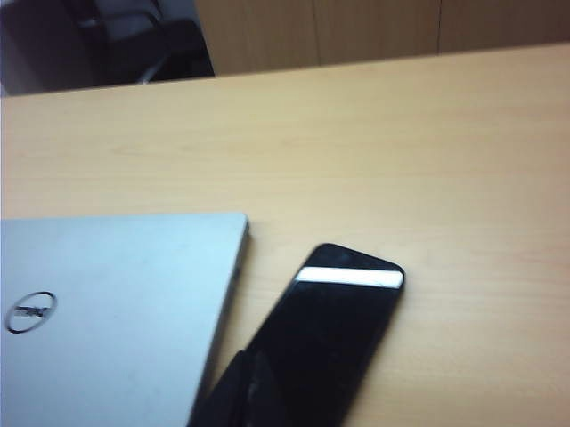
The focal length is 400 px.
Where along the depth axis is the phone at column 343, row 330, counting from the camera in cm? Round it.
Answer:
29 cm
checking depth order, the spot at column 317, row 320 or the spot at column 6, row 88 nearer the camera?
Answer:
the spot at column 317, row 320
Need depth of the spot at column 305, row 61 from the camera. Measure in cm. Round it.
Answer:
186 cm
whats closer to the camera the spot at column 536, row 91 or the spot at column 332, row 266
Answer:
the spot at column 332, row 266
